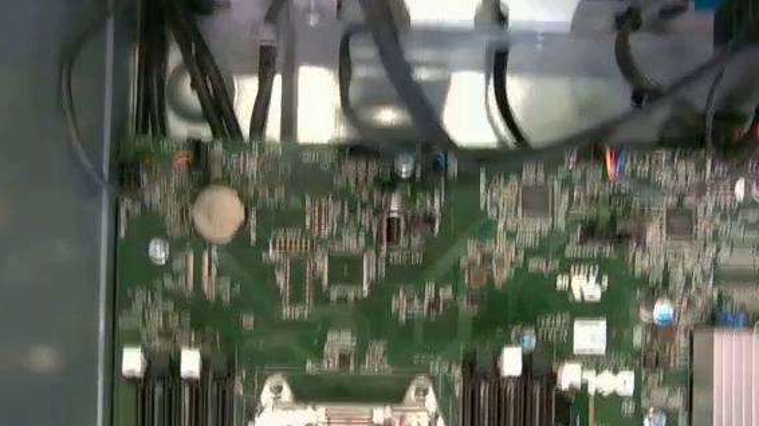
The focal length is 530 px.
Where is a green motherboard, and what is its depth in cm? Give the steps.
Position in the image: (554, 291)
Edges: (121, 354), (694, 362)
Size in pixels = sqrt((694 - 121)^2 + (362 - 354)^2) = 573 px
Physical size ≈ 22.0 cm
Distance = focal length * physical size / size in pixels = 530 * 22.0 / 573 = 20.3 cm
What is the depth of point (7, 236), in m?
0.139
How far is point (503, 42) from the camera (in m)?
0.137
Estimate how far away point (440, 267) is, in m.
0.208
